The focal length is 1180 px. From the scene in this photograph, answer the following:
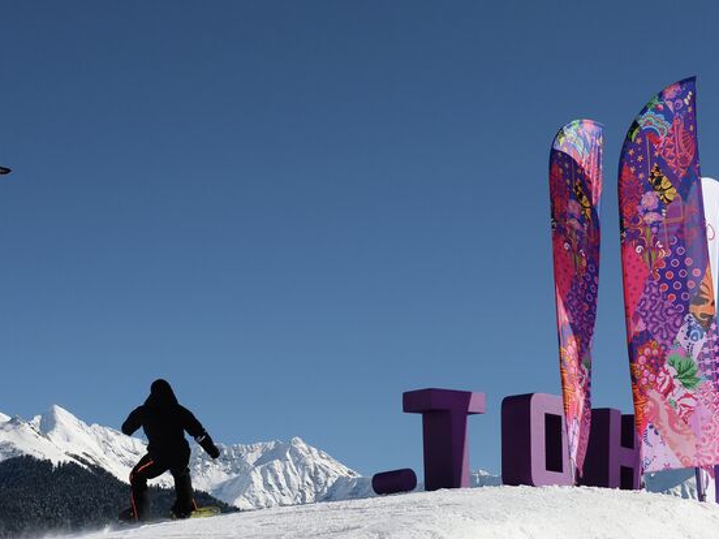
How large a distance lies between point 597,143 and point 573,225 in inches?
70.5

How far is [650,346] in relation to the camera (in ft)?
68.5

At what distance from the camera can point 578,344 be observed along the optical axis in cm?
2116

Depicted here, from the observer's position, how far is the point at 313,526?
45.2ft

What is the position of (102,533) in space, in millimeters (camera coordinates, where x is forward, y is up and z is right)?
(15877, -3594, -3504)

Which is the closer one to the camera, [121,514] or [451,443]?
[121,514]

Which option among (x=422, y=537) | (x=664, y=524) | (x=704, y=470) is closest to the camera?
(x=422, y=537)

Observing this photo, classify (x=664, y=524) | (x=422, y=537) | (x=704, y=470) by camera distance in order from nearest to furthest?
(x=422, y=537) → (x=664, y=524) → (x=704, y=470)

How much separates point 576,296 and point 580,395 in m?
1.77

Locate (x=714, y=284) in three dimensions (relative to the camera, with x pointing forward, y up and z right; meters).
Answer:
(21.76, -0.27, 6.47)

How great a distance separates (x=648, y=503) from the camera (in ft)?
54.0

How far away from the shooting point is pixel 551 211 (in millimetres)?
21809

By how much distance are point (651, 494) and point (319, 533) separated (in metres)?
6.62

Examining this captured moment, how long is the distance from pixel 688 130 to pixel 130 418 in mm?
11425

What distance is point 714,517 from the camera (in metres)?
16.7

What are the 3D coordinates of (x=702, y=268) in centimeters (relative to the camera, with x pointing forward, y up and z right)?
(2105, 1, 605)

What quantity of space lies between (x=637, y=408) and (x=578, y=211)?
370 cm

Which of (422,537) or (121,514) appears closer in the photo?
(422,537)

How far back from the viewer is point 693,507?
1687 centimetres

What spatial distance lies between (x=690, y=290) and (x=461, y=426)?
4.67m

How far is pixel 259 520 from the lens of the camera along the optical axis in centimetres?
1522

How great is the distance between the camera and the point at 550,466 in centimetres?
2107

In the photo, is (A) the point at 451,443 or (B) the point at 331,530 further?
(A) the point at 451,443
